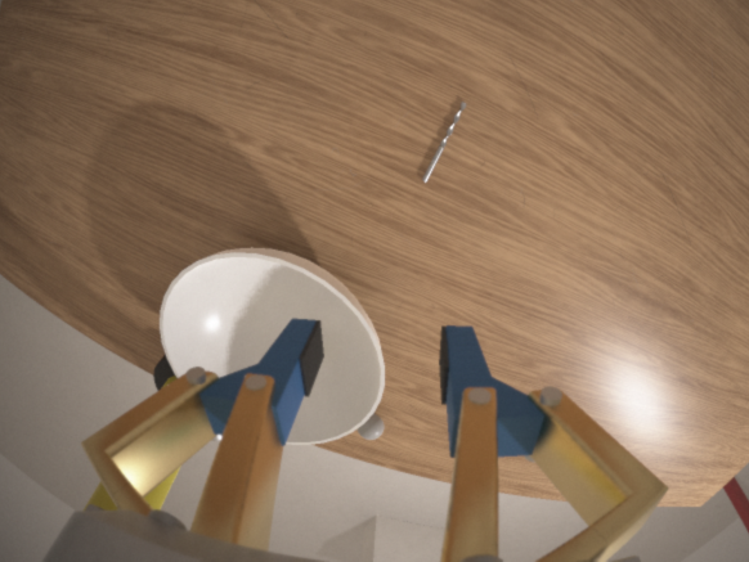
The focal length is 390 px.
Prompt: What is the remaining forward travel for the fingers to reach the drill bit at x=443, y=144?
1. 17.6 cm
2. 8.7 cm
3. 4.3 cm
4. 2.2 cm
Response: 1. 17.6 cm

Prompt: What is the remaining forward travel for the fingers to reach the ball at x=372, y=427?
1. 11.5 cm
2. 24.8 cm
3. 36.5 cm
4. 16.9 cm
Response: 4. 16.9 cm

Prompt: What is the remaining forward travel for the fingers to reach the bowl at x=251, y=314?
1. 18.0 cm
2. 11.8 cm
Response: 1. 18.0 cm

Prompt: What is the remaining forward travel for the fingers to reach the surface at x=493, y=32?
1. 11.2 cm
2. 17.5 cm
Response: 2. 17.5 cm

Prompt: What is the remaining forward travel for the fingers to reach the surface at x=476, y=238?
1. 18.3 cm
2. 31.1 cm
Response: 1. 18.3 cm

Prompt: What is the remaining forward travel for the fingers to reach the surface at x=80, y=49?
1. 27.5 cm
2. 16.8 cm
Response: 2. 16.8 cm

